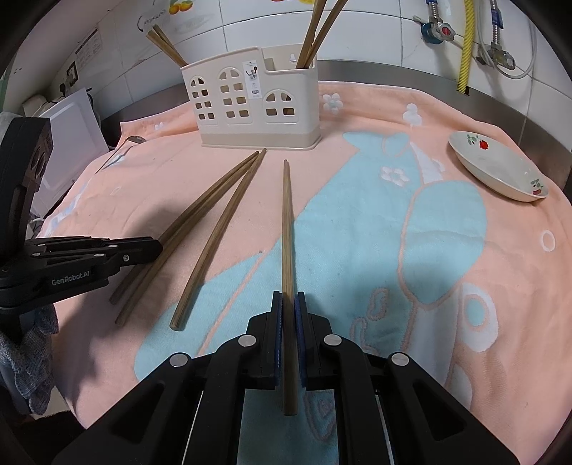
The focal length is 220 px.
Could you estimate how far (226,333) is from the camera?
0.121m

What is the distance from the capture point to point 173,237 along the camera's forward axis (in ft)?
0.583

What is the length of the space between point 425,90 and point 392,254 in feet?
1.125

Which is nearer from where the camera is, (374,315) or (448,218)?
(374,315)

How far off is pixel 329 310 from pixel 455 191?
20.2 centimetres

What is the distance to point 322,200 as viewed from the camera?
7.59 inches

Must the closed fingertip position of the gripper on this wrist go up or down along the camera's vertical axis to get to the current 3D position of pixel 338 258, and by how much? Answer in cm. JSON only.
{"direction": "up", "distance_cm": 2.6}

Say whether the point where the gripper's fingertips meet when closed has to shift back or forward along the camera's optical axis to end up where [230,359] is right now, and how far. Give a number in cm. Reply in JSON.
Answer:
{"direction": "back", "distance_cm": 6.1}

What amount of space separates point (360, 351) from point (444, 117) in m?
0.407

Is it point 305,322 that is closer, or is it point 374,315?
point 305,322

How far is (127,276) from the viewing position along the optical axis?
0.154 meters

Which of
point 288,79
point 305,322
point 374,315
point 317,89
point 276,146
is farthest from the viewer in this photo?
point 276,146

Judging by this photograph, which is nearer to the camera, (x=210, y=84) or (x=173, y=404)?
(x=173, y=404)

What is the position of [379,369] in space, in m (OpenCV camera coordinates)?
(0.035, 0.047, 0.067)

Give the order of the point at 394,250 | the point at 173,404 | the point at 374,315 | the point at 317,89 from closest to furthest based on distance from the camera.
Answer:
the point at 173,404
the point at 374,315
the point at 394,250
the point at 317,89

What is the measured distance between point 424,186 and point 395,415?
223 mm

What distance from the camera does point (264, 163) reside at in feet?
0.823

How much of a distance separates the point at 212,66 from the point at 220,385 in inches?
12.49

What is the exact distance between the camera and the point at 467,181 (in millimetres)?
199

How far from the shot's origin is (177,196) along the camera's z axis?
22.7 cm

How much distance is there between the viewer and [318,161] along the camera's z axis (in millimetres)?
243

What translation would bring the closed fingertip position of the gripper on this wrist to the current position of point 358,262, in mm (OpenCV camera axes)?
(48, -24, 14)

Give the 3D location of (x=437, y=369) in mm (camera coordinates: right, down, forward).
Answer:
(85, 70, 85)

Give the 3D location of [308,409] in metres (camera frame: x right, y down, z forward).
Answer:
(0.012, 0.084, 0.088)

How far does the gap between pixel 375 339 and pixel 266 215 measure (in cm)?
12.9

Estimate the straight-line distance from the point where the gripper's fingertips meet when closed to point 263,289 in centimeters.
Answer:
2.0

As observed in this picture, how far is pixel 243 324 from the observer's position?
0.124m
